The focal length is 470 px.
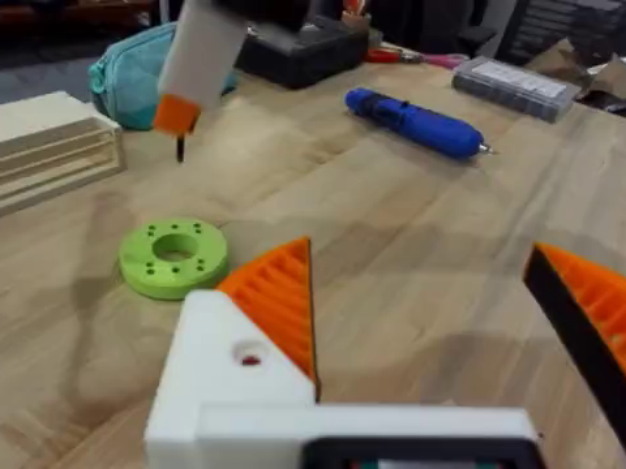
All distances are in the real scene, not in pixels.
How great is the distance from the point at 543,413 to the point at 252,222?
0.295 metres

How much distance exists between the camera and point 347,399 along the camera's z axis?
324mm

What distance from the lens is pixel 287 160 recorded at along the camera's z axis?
577 mm

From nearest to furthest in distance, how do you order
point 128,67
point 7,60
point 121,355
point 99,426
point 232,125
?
point 99,426
point 121,355
point 128,67
point 232,125
point 7,60

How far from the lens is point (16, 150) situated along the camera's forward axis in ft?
1.467

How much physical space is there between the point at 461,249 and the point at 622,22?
1453 mm

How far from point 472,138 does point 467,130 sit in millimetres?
13

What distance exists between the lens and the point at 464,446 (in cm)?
9.9

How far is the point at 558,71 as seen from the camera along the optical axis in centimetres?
146.3

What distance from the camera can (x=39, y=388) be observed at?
0.994ft

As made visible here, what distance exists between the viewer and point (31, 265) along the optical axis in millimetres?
388

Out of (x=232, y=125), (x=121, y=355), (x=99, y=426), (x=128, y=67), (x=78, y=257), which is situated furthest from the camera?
(x=232, y=125)

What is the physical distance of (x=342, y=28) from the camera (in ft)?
2.799

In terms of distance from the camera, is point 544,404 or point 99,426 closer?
point 99,426

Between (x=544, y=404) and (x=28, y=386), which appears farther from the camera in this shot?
(x=544, y=404)

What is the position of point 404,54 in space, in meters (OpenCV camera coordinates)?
(0.183, -0.360, 0.951)

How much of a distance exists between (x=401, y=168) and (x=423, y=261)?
179mm

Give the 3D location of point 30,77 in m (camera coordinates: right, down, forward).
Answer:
(-0.738, -0.410, 1.243)

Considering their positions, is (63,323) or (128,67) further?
(128,67)

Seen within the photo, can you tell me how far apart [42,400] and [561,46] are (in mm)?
1652

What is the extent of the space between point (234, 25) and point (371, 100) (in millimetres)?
462

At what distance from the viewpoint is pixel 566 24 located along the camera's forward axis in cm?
158.1

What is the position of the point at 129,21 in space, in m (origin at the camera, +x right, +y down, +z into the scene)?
(-0.570, -0.663, 1.482)
